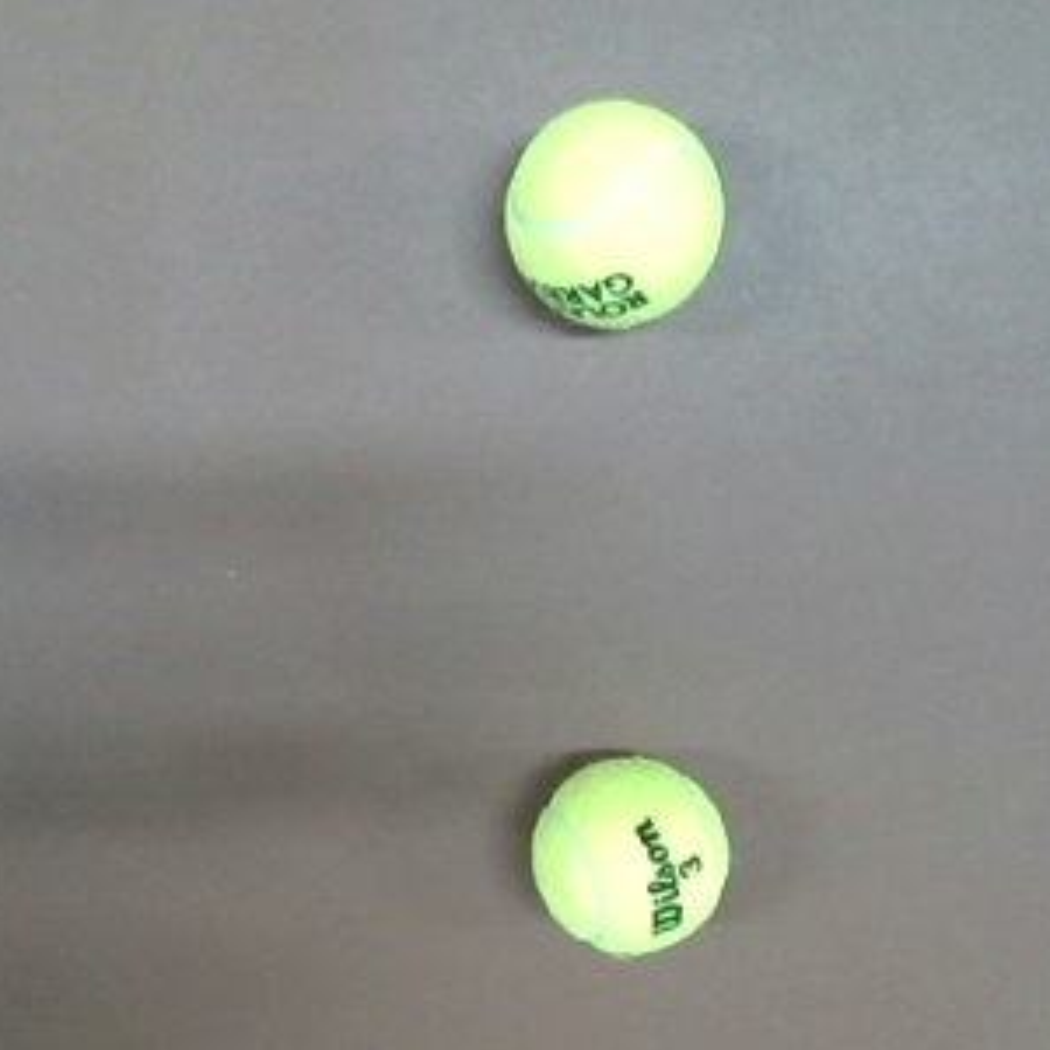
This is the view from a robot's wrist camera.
Side to side, the width of the tennis ball @ [614, 211] is about 0.066 m.
In camera coordinates, the tennis ball @ [614, 211] has a depth of 0.400 m.
